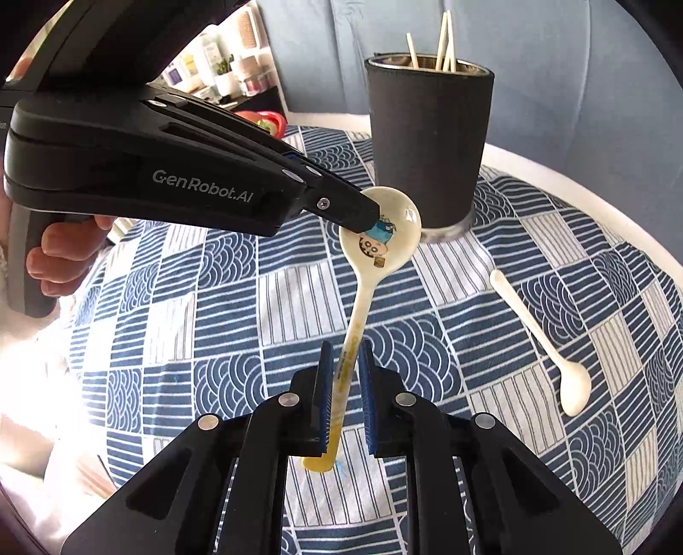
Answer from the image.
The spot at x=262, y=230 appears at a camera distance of 7cm.
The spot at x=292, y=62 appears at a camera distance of 40cm.
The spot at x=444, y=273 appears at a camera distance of 22cm.
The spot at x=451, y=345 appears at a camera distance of 19cm.
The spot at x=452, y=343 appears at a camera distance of 19cm.
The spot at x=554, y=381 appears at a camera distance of 15cm.
